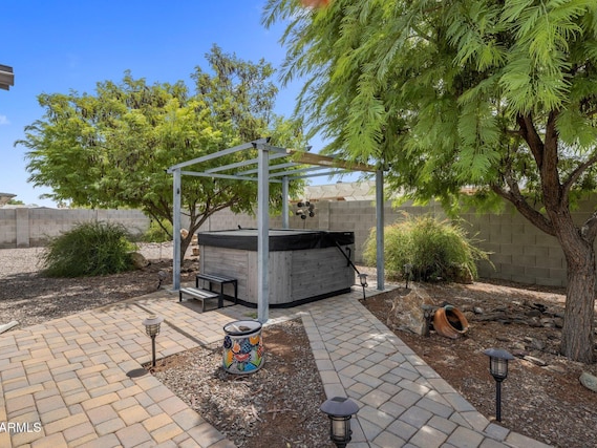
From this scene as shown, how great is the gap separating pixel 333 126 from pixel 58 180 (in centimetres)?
743

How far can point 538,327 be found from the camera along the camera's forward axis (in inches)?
159

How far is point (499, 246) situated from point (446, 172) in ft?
13.6

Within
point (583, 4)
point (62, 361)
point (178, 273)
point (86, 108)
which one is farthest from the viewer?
point (86, 108)

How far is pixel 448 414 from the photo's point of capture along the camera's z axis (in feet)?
7.37

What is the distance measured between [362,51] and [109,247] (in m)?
8.43

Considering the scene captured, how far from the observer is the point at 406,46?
77.6 inches

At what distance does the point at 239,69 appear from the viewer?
1409 centimetres

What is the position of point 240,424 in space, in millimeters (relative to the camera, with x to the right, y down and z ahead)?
(-406, 1410, 2199)

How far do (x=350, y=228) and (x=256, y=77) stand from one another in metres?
8.73

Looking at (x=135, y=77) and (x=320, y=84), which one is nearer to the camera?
(x=320, y=84)

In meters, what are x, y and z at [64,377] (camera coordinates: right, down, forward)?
(-2.15, 1.41, 2.89)

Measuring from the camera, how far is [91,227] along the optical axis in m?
8.31

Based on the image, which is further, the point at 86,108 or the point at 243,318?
the point at 86,108

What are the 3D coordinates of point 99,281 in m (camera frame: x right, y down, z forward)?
(-4.44, 1.28, 6.99)

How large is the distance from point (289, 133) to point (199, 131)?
530 cm

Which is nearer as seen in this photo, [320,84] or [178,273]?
[320,84]

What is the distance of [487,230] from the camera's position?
7.27 m

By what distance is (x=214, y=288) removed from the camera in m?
5.72

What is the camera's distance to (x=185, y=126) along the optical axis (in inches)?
274

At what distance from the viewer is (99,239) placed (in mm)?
8202

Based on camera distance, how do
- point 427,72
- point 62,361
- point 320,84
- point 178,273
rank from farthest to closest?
1. point 178,273
2. point 62,361
3. point 320,84
4. point 427,72

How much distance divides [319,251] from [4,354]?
4.20 metres
